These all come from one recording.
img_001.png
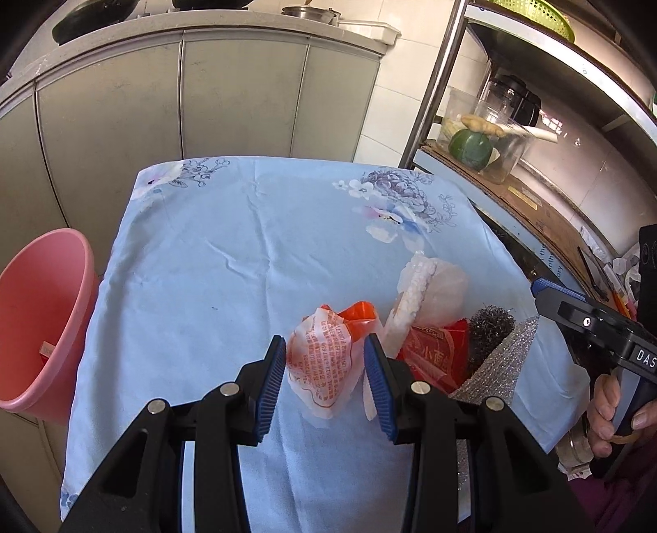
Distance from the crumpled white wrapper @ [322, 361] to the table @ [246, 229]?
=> Just about 0.169 m.
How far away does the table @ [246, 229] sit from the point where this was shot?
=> Estimated at 0.241 m.
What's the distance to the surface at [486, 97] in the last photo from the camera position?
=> 0.482 m or so.
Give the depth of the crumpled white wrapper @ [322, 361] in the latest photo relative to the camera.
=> About 0.121 m from the camera.
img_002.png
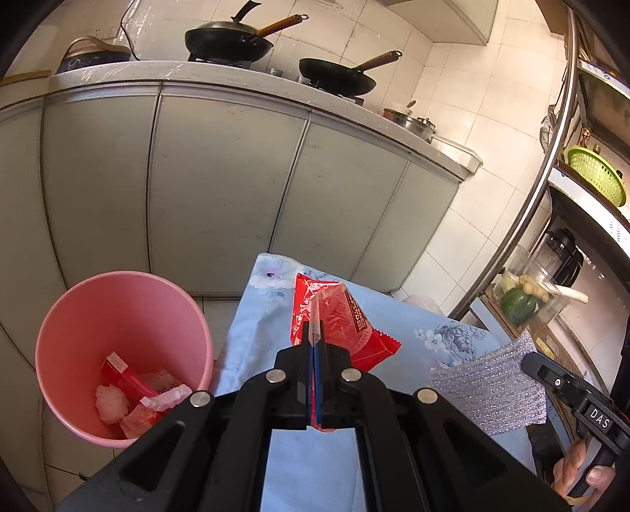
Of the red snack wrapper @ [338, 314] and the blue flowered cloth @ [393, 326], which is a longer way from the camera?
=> The blue flowered cloth is farther.
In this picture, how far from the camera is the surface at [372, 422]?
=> Estimated at 0.057 m.
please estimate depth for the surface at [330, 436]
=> The depth is 0.200 m.
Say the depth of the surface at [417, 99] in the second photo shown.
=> I'd estimate 1.076 m.
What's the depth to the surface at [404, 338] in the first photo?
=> Around 0.136 m.
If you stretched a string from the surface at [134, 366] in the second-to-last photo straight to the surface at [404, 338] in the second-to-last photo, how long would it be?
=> Estimated: 0.180 m.
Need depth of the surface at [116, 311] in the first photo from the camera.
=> The surface at [116, 311] in the first photo sits about 0.147 m away.
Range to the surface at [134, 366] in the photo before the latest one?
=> I'd estimate 0.130 m.
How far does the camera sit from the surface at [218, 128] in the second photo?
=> Approximately 0.493 m.
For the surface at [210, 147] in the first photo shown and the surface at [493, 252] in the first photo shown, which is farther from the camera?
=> The surface at [210, 147] in the first photo shown is the more distant one.
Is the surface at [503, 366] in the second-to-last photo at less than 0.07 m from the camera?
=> no
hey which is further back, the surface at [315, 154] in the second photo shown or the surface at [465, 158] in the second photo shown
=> It would be the surface at [465, 158] in the second photo shown.
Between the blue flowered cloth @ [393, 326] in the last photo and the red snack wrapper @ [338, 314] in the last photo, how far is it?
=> 0.261 m or so.
